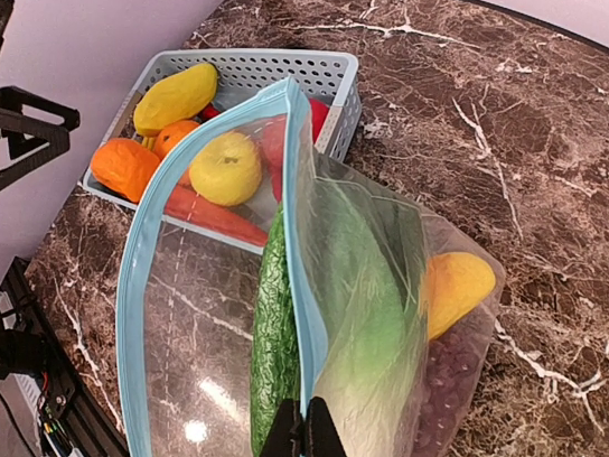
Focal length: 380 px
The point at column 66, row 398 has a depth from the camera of 406 mm.
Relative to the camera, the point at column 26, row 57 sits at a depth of 427 mm.
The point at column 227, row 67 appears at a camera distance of 435 mm.
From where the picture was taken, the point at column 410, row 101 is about 398 mm away.
